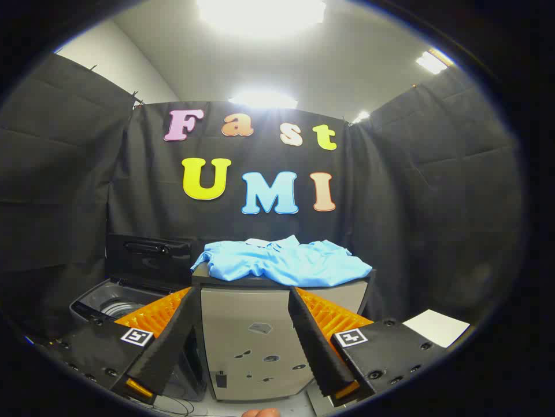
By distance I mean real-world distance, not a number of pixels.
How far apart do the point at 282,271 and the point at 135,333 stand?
0.288 meters

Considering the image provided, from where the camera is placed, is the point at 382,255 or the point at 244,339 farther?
the point at 382,255

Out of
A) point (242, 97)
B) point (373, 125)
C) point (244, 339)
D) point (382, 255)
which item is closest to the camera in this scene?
point (244, 339)

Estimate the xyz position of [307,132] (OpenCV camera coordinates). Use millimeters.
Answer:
(246, -654, 1316)

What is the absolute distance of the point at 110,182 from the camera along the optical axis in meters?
0.824

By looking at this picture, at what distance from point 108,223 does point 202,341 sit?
1.024 meters

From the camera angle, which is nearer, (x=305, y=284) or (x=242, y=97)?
(x=305, y=284)

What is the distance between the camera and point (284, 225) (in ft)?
3.842

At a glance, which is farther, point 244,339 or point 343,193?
point 343,193

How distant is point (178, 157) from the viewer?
3.555 feet

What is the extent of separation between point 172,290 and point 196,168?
873 mm

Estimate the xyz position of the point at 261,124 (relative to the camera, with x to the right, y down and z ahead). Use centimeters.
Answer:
(-9.8, -70.1, 124.7)

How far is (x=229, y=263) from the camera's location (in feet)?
1.052

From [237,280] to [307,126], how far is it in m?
1.376

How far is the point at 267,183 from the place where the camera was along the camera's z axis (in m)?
1.190

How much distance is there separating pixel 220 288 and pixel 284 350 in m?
0.210

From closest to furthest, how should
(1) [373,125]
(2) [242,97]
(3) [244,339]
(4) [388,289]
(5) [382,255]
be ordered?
(3) [244,339] < (4) [388,289] < (5) [382,255] < (1) [373,125] < (2) [242,97]

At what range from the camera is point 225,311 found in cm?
27.7

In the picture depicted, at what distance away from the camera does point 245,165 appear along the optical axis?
118.4cm

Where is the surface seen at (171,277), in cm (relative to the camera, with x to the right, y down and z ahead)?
(-35.7, 27.2, 53.9)

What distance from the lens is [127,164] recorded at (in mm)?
896

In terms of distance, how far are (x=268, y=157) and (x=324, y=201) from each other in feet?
1.618

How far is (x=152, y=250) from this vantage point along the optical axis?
0.521 meters
